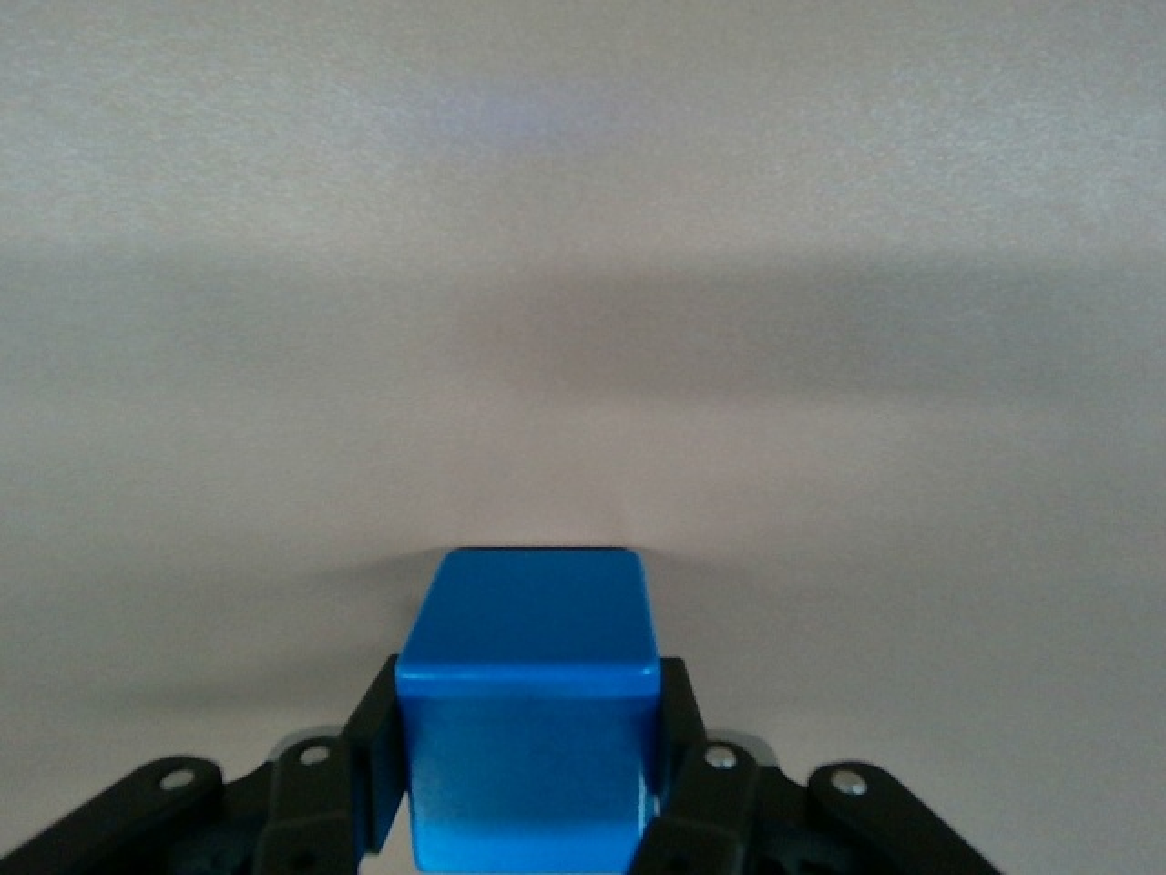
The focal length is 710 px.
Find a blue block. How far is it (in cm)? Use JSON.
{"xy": [529, 666], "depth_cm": 13.1}
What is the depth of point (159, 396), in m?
0.161
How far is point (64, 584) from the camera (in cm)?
17.3
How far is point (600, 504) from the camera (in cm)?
17.1
